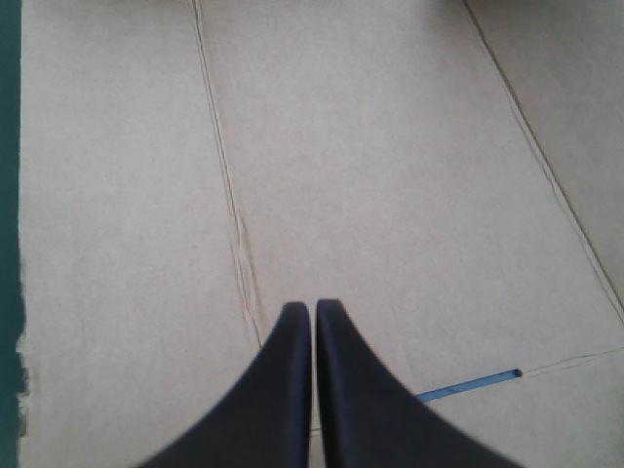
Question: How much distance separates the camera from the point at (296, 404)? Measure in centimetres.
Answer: 7.4 centimetres

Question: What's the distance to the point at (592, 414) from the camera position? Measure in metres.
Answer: 0.221 metres

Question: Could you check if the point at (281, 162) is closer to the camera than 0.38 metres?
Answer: Yes

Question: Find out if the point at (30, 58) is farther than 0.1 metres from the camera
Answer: Yes

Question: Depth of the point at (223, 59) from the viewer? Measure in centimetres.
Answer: 30.0 centimetres

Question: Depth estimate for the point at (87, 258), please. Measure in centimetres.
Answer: 25.1 centimetres

